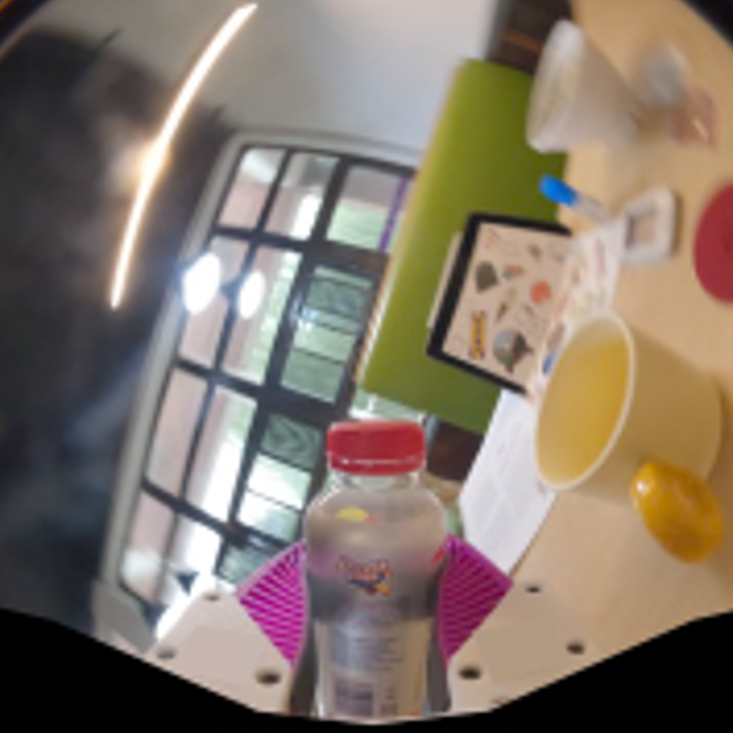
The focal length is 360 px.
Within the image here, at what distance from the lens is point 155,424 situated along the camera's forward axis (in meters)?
3.124

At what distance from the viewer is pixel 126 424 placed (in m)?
2.901

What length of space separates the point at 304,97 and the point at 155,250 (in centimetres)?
181.8

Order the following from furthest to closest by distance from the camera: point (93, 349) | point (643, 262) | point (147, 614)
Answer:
point (93, 349)
point (147, 614)
point (643, 262)

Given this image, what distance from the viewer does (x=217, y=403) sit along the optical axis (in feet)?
10.134

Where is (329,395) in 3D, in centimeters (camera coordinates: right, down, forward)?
(-31.1, 23.7, 299.2)

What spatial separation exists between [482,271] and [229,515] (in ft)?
10.541

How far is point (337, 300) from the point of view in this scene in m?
2.982

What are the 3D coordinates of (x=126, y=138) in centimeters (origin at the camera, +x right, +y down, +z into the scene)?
(-188.1, -184.4, 186.7)

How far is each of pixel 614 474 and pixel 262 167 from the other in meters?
3.691

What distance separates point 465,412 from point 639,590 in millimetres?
965

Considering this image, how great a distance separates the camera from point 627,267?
26.7 centimetres

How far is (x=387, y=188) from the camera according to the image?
114.39 inches

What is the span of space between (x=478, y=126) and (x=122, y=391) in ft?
11.111

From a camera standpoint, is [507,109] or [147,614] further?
[147,614]

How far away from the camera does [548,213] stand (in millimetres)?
946

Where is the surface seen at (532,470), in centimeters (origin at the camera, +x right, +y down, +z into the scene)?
(19.6, 12.0, 38.4)

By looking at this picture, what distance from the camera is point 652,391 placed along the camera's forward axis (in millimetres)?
120

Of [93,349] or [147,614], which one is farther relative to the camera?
[93,349]

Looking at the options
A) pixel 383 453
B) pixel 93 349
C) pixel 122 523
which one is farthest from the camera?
pixel 122 523

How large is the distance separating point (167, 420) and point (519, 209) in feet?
11.056

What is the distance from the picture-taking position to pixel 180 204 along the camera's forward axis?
2.738 meters

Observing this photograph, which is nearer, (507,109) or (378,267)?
(507,109)
